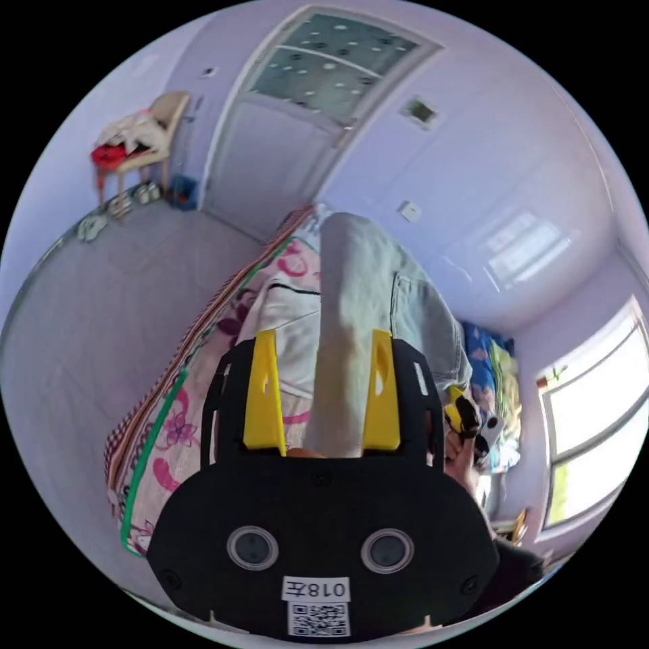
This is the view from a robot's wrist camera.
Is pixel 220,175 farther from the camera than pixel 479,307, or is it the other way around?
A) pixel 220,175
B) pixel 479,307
B)
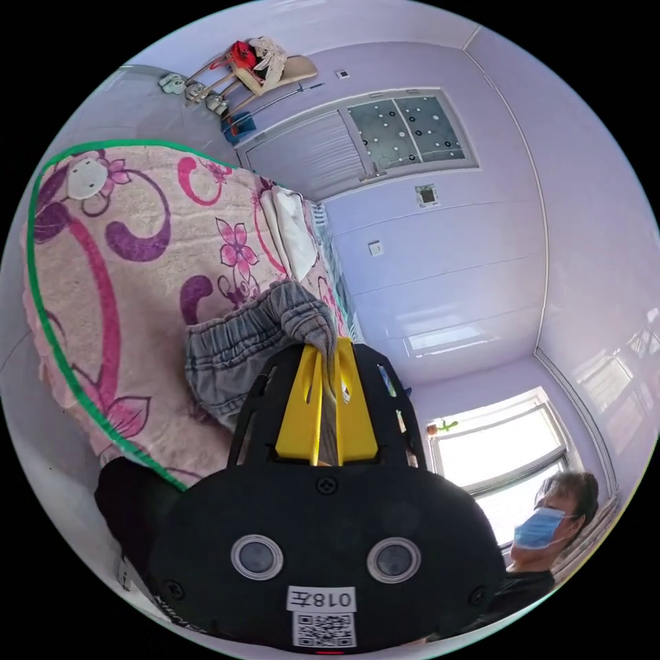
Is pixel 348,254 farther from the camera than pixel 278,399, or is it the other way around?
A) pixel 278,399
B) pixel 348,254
B)
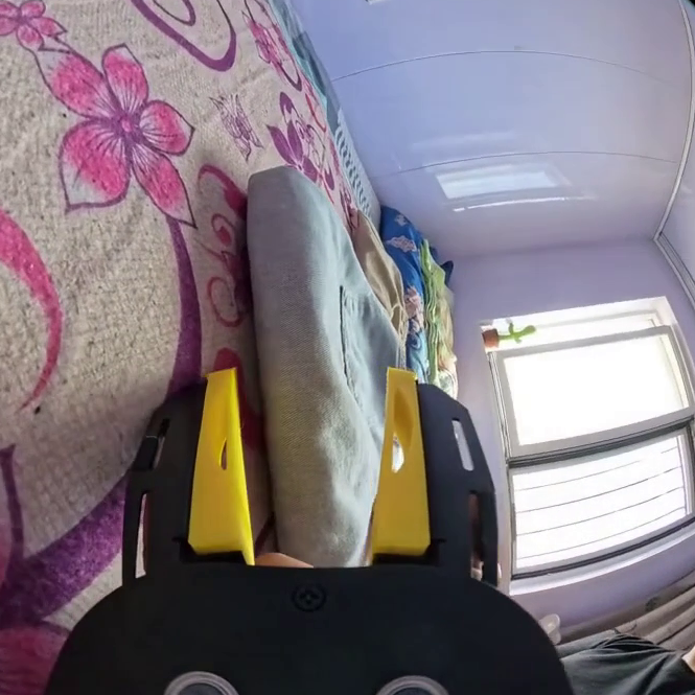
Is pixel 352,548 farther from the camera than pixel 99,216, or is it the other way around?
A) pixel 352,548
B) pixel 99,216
A)
